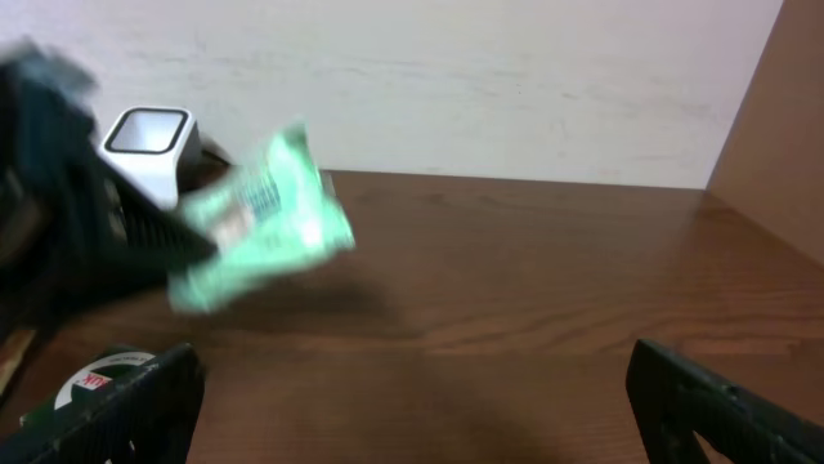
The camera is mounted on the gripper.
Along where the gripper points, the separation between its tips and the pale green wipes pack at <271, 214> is 11.7cm.
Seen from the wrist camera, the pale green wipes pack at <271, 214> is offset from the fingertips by 6.8cm to the left.
